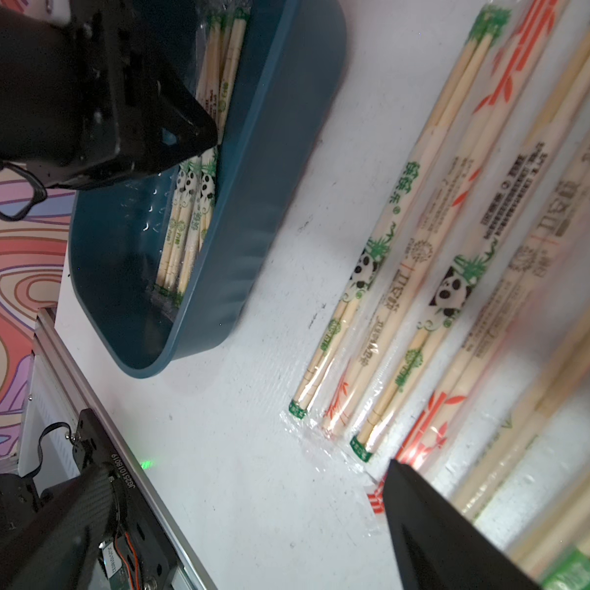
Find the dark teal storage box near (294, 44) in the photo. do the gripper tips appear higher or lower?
lower
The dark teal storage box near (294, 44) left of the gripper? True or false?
false
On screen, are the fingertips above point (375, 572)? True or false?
true
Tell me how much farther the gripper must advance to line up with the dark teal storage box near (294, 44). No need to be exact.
11 centimeters
